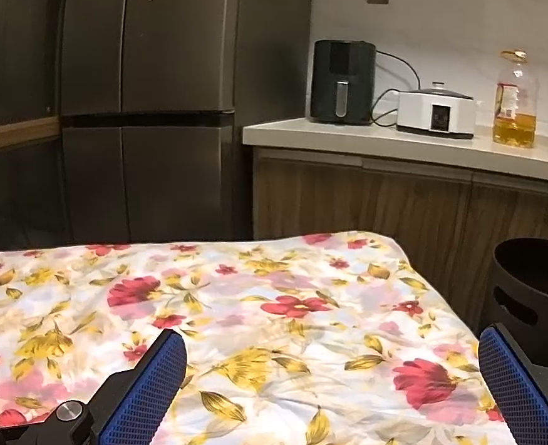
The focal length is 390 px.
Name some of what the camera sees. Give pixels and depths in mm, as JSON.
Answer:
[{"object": "black air fryer", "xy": [342, 90], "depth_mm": 1197}, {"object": "dark four-door refrigerator", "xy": [148, 38], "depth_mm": 958}, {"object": "floral-clothed table", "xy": [238, 361], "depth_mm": 348}, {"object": "white cooker", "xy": [436, 112], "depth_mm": 1065}]

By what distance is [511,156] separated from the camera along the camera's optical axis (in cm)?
80.5

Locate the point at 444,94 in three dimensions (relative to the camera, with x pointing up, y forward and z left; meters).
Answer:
(0.407, 1.064, -0.524)

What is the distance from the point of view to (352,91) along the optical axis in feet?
3.987

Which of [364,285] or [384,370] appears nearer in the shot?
[384,370]

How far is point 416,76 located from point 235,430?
1.408 meters

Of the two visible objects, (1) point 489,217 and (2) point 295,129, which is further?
(2) point 295,129

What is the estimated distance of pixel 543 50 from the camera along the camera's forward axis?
1.103m

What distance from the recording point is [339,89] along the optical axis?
1.198 metres

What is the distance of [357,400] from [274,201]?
2.755 feet

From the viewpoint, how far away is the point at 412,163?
930mm

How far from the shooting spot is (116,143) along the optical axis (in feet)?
3.634

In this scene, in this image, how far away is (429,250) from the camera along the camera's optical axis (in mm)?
976

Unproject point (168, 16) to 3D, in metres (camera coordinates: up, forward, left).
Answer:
(0.560, 0.915, 0.308)

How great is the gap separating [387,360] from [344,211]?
0.706 meters

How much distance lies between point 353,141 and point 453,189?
29.1 cm

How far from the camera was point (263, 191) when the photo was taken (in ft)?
3.666

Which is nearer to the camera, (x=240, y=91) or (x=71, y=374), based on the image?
(x=71, y=374)
